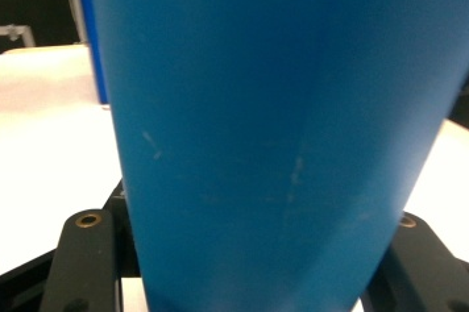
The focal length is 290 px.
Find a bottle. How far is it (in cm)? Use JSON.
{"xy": [277, 128], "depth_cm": 4.0}
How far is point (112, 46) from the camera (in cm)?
4.2
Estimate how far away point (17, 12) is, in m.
1.605
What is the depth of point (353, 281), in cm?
6.2
